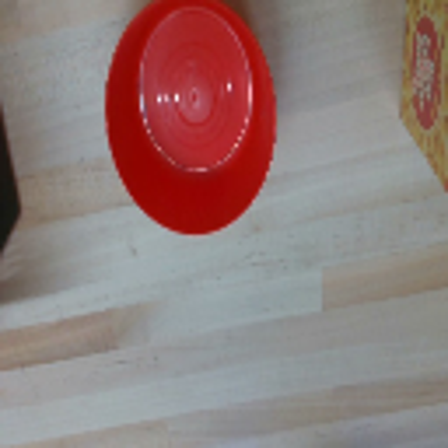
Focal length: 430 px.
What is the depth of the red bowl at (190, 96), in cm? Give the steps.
True size ≈ 12.8 cm
Edge pixels: (106, 117), (274, 117)
Apparent size = 274 − 106 = 168 px
Depth = focal length × true size ÷ apparent size = 430 × 12.8 ÷ 168 = 32.8 cm
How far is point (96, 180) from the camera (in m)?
0.385
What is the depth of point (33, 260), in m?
0.414
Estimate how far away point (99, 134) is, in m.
0.370
